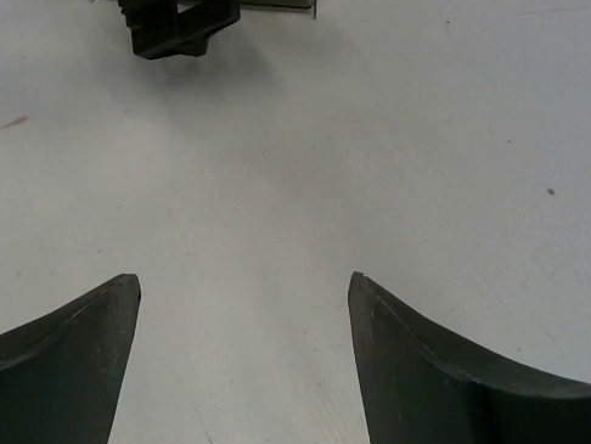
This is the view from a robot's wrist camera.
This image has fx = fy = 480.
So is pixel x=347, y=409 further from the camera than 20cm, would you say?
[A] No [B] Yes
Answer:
B
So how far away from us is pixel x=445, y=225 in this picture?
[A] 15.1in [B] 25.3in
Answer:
A
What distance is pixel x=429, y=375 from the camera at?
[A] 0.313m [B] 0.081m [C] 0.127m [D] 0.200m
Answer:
B
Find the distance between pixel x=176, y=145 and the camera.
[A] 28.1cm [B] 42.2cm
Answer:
B
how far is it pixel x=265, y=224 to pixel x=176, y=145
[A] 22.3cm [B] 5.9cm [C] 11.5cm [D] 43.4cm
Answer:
C
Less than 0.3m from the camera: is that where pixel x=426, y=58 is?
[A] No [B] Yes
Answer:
A
